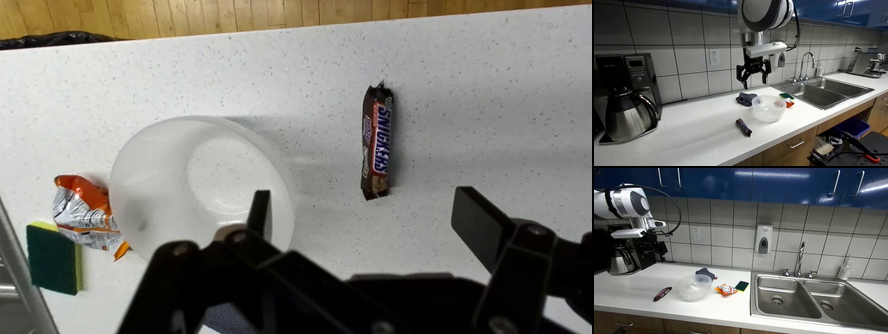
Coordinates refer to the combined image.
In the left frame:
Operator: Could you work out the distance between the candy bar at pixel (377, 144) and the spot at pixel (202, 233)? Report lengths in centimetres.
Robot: 25.5
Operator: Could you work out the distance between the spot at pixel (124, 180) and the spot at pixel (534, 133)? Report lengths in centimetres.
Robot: 45.3
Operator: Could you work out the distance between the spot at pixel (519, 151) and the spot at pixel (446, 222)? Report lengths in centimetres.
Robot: 11.7
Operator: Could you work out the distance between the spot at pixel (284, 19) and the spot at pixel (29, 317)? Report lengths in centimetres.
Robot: 105.0
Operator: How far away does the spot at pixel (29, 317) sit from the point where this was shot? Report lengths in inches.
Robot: 22.5
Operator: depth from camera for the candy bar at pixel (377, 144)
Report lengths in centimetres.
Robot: 36.4
